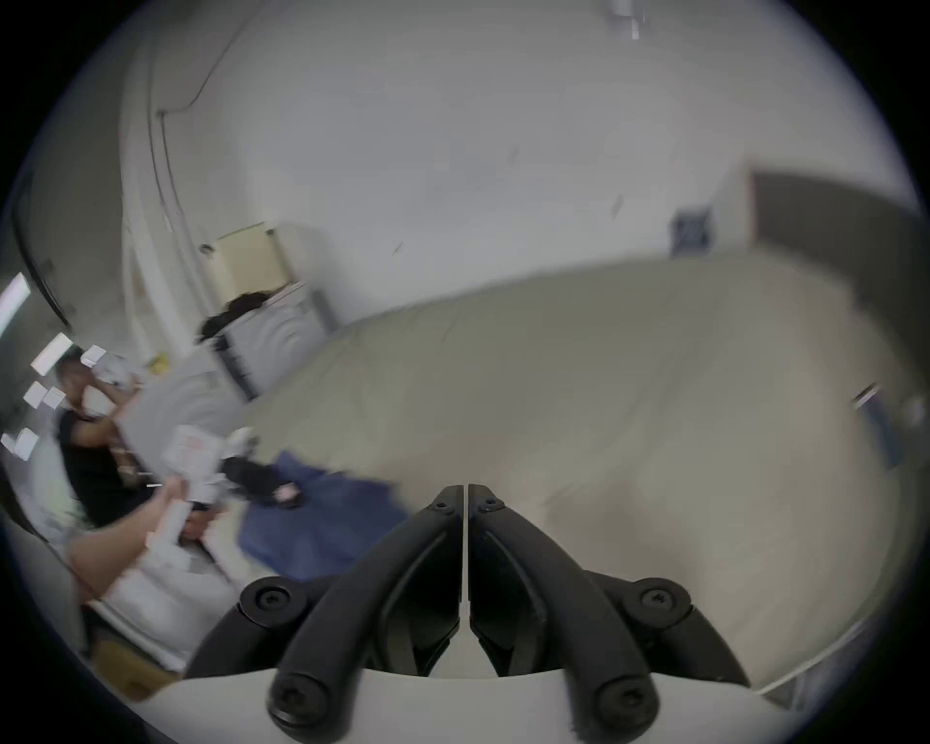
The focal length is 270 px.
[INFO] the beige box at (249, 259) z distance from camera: 117.6 centimetres
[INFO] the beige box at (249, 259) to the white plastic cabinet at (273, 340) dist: 56.1 centimetres
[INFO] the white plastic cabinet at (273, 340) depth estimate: 116.6 centimetres
